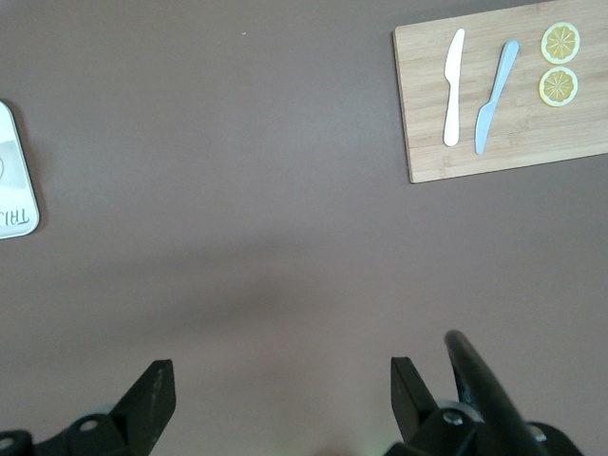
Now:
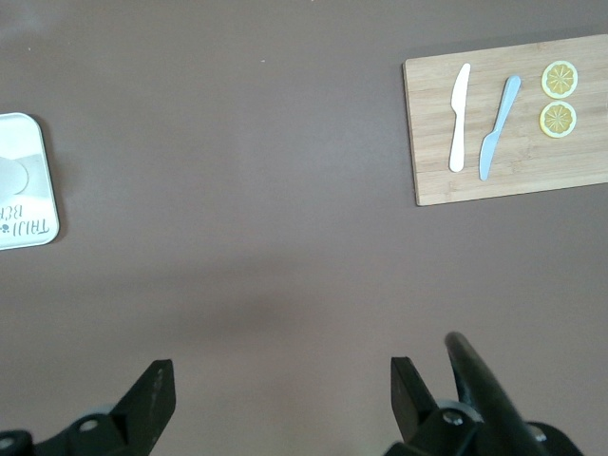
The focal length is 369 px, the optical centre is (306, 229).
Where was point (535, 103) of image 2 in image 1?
[534, 69]
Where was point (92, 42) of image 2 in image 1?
[60, 17]
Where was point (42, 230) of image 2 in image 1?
[22, 220]
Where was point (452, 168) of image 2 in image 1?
[447, 142]
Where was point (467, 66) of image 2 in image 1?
[462, 31]
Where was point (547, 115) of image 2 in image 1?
[547, 82]
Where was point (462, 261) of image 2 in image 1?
[458, 239]
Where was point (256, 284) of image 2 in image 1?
[246, 269]
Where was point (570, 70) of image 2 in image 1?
[572, 33]
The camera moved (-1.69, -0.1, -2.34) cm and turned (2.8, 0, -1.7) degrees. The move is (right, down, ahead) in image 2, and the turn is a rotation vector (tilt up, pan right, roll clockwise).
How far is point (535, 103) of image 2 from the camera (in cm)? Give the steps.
In image 1: (534, 69)
Lens distortion: small
Without the rotation = (534, 69) rotated by (-2.8, 0, 1.7) degrees = (534, 97)
Parallax in y = 97 - 103 = -6 px, too small to triangulate
Depth by eye ~ 59.6 cm
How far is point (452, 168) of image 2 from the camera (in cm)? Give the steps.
In image 1: (447, 142)
Lens distortion: small
Without the rotation = (447, 142) rotated by (-2.8, 0, 1.7) degrees = (448, 165)
Parallax in x = 448 - 452 = -4 px, too small to triangulate
Depth by eye ~ 60.4 cm
